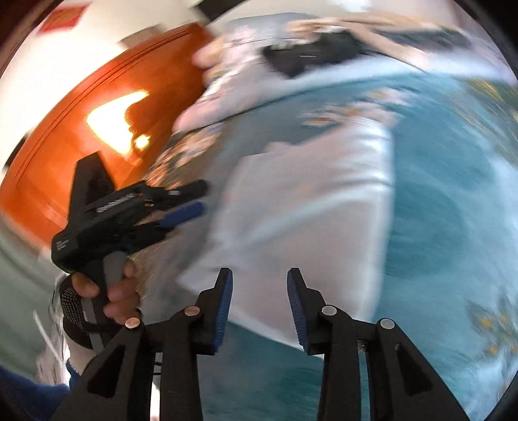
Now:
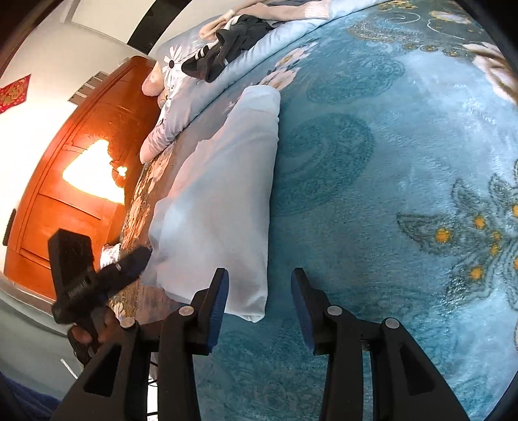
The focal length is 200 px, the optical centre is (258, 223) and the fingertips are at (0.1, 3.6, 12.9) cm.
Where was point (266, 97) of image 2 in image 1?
[383, 140]
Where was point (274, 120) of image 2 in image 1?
[389, 169]
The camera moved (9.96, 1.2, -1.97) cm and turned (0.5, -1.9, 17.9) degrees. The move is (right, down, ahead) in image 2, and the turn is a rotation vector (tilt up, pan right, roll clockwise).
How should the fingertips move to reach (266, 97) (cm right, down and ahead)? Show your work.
In image 1: (383, 140)
Lens distortion: too large to triangulate
Depth by eye ≈ 19.6 cm
Right of the camera ≈ 0.9 cm
Down from the camera ≈ -14.4 cm
Offset = (right, down, depth) - fingertips = (0.9, -14.4, 19.6) - (0.1, 3.6, 12.9) = (0.8, -18.0, 6.7) cm
If I closed now, would that point be between the fingertips? no
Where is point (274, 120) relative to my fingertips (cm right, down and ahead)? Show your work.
In image 1: (389, 169)
Lens distortion: too large to triangulate
Depth by eye ≈ 19.0 cm
Right of the camera ≈ 1.6 cm
Down from the camera ≈ -10.8 cm
Offset = (right, down, depth) - fingertips = (1.6, -10.8, 19.0) - (0.1, 3.6, 12.9) = (1.5, -14.4, 6.1) cm
If I closed now, would that point be between the fingertips? no
